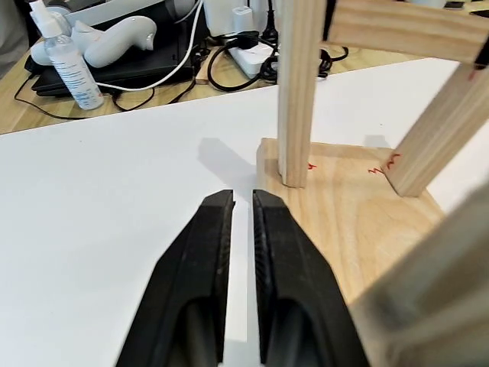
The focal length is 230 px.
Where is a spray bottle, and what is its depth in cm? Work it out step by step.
Position in the image: (65, 56)
Edges: (52, 62), (76, 47)
Apparent size = √((76 − 52)² + (62 − 47)²) = 28 px
Real size ≈ 3.7 cm
Distance = focal length × real size / apparent size = 230 × 3.7 / 28 = 30.4 cm
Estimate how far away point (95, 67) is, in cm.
38.7
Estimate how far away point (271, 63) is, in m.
0.37
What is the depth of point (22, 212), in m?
0.24
